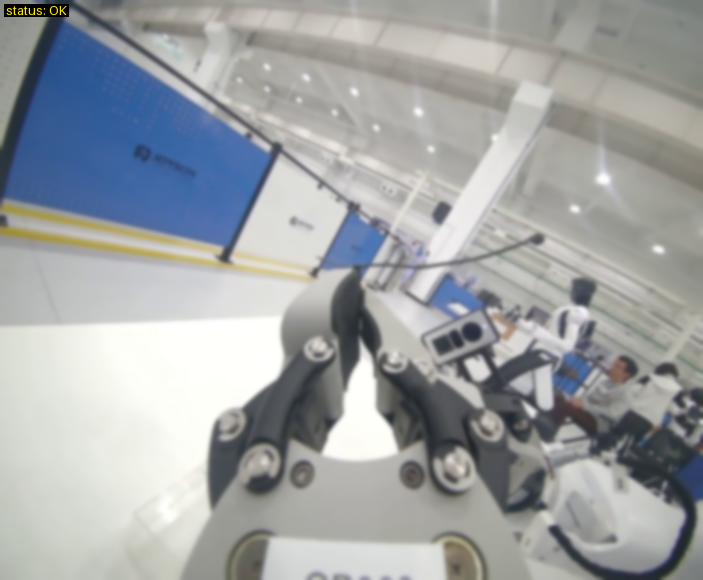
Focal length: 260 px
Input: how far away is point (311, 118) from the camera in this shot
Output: Close to 587.4 cm.
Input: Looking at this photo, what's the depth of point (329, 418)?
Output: About 9.5 cm from the camera.
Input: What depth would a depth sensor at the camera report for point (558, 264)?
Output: Looks like 514.7 cm.
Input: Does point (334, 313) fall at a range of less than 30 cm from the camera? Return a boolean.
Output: True
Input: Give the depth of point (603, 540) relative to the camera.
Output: 18.3 cm from the camera.
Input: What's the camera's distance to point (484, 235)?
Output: 578.4 cm, roughly.
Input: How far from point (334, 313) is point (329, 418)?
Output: I'd say 3.9 cm.
